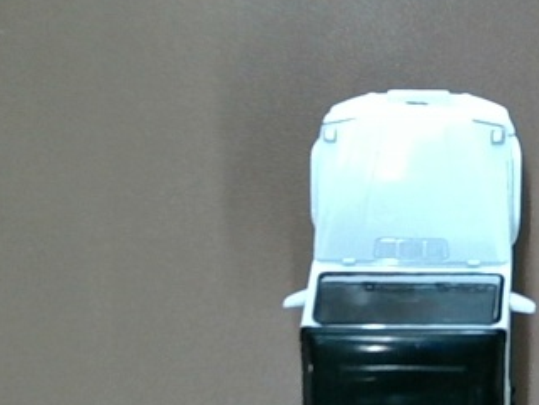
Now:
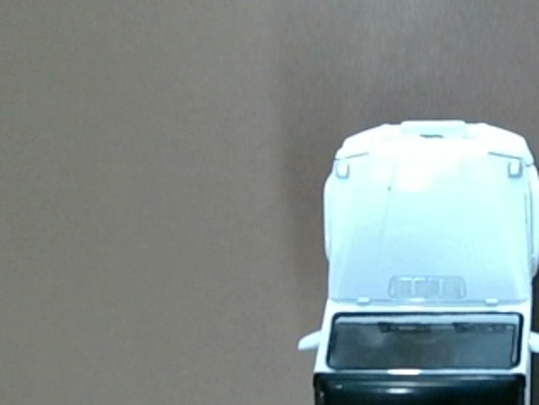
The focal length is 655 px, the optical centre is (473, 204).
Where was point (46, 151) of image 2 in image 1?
[22, 295]
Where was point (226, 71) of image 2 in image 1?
[200, 223]
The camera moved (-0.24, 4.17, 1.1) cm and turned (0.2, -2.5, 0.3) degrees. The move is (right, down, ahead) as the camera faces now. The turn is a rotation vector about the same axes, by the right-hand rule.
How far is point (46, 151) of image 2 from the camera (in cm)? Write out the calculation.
Same point in image 1: (22, 295)
Lens distortion: too large to triangulate
Depth ≈ 17.8 cm
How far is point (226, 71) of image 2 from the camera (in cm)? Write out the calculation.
Same point in image 1: (200, 223)
Lens distortion: small
Corrected for the turn = (200, 223) rotated by (-0.2, 2.5, -0.3) degrees = (233, 226)
Parallax in y = 226 − 71 = 155 px
Pixels from centre = 226 − 204 = 22 px
Depth = (focal length × move down − pixels from centre × move ahead) ÷ parallax = (655 × 4.17 − 22 × 1.1) ÷ 155 = (2731.35 − 24.2) ÷ 155 = 2707.15 ÷ 155 = 17.5 cm
